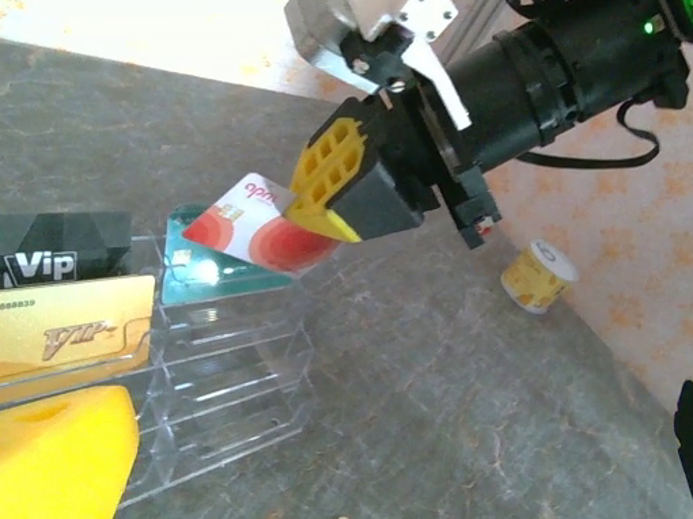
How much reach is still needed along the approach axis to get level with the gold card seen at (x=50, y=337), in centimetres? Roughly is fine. 13 centimetres
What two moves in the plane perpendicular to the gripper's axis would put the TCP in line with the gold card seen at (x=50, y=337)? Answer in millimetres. 170 millimetres to the left / 92 millimetres down
